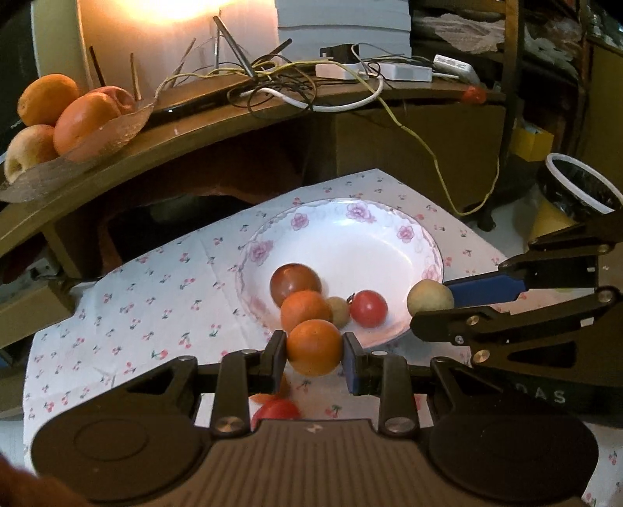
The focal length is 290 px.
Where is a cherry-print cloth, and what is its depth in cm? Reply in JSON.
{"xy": [171, 303], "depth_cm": 27.4}
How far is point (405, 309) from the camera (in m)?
0.23
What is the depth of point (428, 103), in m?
0.40
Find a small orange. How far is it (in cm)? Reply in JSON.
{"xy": [314, 344], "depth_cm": 13.8}
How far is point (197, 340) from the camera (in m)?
0.24
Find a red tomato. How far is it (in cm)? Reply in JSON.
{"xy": [368, 307], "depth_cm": 21.6}
